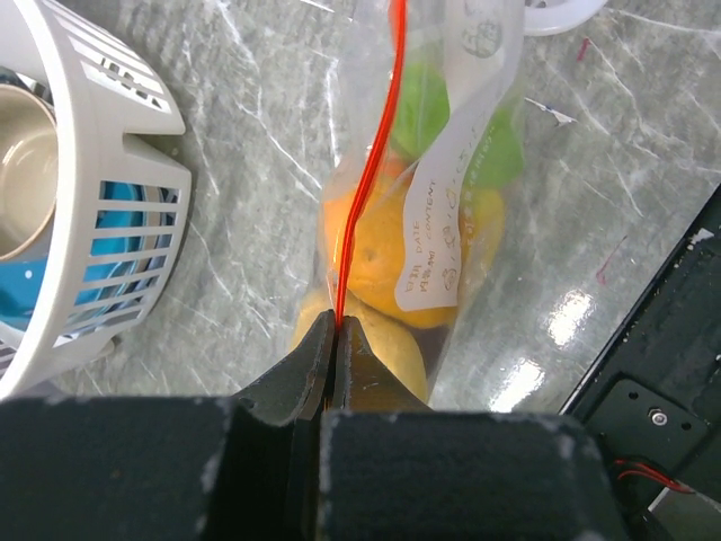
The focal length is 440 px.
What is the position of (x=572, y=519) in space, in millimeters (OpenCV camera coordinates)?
(14, 16, 28)

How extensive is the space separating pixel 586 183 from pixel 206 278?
35.4 centimetres

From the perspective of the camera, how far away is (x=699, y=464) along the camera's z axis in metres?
0.32

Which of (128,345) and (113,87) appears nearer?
(113,87)

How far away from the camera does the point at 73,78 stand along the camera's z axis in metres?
0.28

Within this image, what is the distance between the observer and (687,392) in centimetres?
32.1

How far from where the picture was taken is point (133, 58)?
396 mm

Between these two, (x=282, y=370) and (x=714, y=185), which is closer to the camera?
(x=282, y=370)

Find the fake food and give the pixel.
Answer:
(383, 253)

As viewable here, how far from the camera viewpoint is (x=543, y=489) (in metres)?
0.03

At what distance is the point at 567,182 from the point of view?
33.7cm

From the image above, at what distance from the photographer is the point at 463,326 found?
14.65 inches

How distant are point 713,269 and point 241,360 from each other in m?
0.40

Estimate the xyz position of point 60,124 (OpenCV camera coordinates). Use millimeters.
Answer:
(-189, -94, 276)

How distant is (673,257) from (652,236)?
0.02 m

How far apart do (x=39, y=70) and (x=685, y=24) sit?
549mm

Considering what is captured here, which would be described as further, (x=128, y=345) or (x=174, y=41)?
(x=128, y=345)

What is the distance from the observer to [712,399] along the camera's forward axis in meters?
0.32
